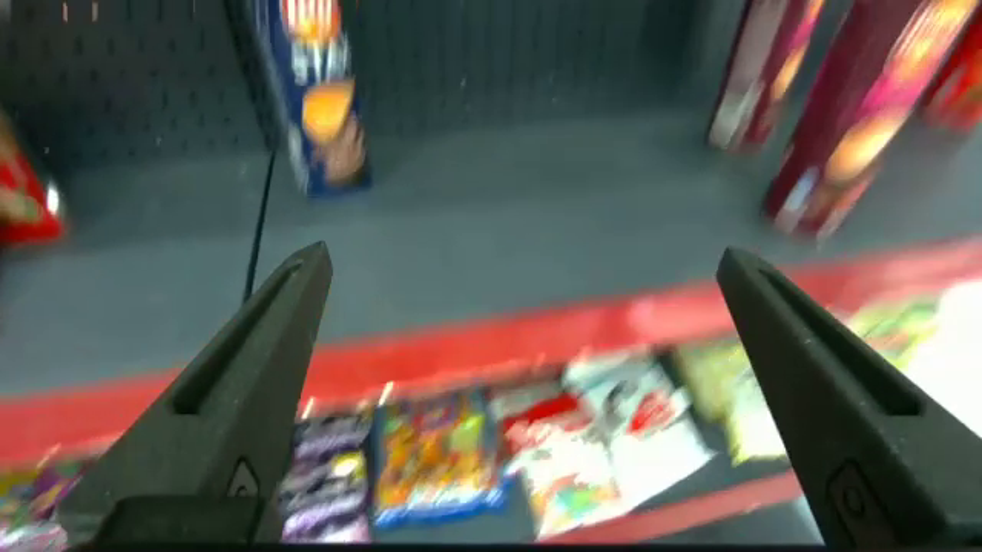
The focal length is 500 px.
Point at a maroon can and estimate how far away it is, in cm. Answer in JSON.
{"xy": [895, 37], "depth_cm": 32.4}
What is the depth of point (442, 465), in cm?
64.9
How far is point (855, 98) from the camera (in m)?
0.352
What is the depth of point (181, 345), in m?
0.314
